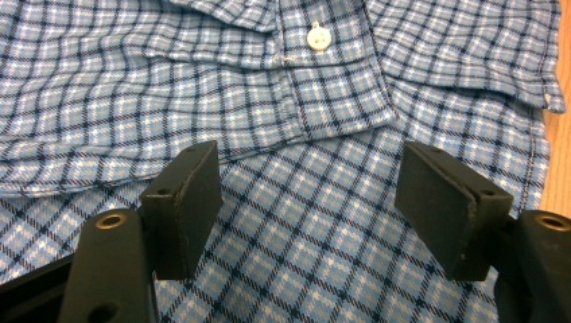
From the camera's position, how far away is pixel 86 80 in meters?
0.122

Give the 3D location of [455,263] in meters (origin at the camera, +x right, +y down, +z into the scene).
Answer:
(0.040, 0.024, 0.068)

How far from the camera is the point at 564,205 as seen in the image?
0.344 ft

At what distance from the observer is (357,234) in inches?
3.84

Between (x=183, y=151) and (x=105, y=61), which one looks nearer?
(x=183, y=151)

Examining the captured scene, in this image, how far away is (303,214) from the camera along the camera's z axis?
10.1 centimetres

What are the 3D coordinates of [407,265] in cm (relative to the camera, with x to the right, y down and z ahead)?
(3.9, 3.3, 9.4)

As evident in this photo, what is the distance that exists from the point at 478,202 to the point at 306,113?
0.068 metres

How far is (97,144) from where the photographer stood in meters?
0.114

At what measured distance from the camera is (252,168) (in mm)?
109

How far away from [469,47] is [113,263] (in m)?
0.161

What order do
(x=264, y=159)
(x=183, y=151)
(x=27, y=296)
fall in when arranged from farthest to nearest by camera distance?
1. (x=264, y=159)
2. (x=183, y=151)
3. (x=27, y=296)

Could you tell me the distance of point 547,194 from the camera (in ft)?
0.348

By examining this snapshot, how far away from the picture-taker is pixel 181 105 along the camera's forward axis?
119 mm

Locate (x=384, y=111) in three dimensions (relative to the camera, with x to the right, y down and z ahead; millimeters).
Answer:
(38, -20, 113)

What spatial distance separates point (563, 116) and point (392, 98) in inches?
2.78

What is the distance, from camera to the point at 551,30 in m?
0.141

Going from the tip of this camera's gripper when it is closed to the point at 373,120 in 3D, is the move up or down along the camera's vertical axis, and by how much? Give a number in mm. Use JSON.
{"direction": "up", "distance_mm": 18}

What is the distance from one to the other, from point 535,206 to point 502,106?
4.1cm

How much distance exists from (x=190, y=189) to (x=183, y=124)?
0.049 meters

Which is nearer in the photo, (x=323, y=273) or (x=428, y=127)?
(x=323, y=273)

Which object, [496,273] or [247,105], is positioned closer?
[496,273]

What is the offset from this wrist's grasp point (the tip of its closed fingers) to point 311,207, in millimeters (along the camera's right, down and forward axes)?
(-1, 14, -10)

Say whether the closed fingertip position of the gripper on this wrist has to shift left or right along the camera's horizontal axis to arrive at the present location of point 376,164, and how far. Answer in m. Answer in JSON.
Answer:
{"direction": "right", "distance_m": 0.024}

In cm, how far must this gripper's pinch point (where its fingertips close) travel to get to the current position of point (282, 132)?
1.7

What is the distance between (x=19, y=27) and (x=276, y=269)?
0.158m

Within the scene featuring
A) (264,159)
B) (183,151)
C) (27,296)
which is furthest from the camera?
(264,159)
